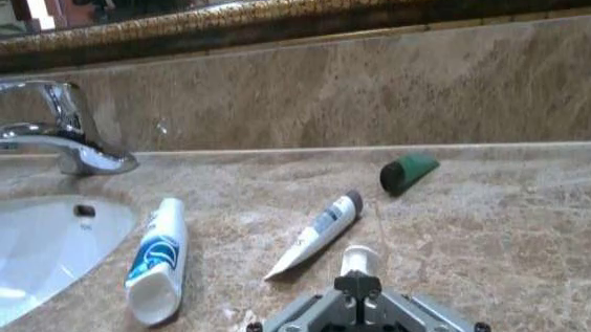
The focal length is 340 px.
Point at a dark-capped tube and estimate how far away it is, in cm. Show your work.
Position in the image: (313, 231)
Endpoints: (278, 274), (359, 196)
Size in pixels = sqrt((359 - 278)^2 + (274 - 196)^2) = 112 px
Actual size ≈ 10.6 cm
Depth = focal length * actual size / size in pixels = 340 * 10.6 / 112 = 32.2 cm
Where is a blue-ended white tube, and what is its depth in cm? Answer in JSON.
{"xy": [157, 260], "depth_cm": 25.6}
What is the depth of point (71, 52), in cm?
61.3
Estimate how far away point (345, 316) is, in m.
0.154
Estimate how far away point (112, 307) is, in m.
0.282
